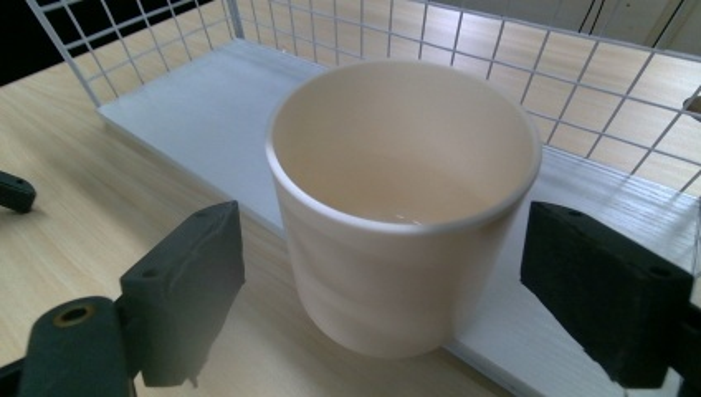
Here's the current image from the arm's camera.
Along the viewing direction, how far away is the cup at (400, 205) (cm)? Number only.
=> 18.8
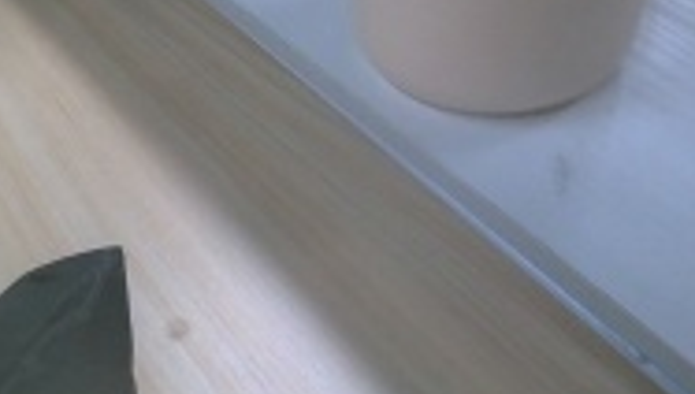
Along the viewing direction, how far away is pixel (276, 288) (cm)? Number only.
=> 20.8
